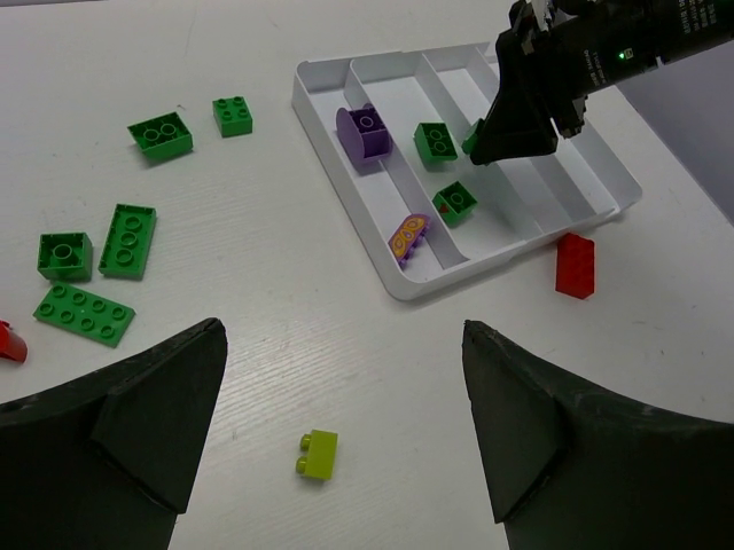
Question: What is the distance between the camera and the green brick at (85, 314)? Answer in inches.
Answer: 13.5 inches

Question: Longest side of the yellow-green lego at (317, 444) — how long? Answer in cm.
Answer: 3.1 centimeters

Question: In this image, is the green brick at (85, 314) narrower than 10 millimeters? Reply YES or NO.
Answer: NO

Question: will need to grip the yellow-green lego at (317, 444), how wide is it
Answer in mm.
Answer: 20 millimeters

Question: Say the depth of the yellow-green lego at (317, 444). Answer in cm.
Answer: 32.2 centimeters

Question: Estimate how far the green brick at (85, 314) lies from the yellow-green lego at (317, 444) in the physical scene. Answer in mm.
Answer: 203 millimeters

